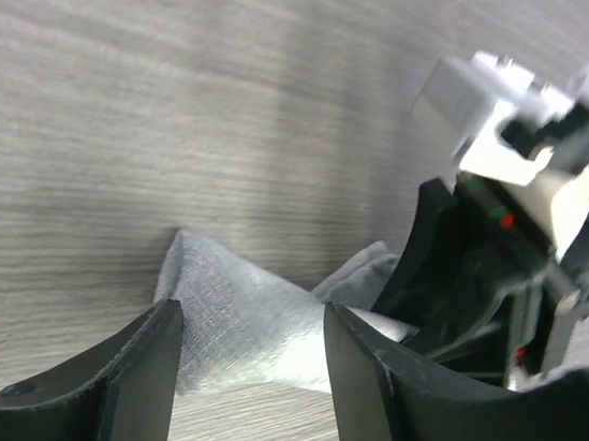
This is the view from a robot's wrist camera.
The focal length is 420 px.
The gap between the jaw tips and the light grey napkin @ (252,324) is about 33 millimetres.
